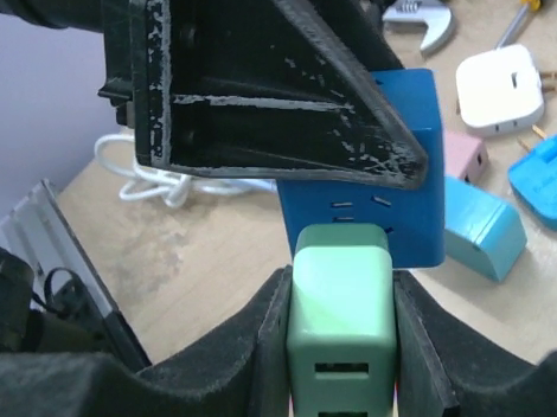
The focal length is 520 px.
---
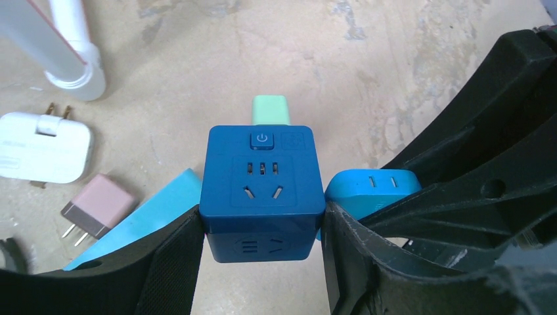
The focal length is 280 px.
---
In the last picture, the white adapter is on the left.
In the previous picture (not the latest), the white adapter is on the right.
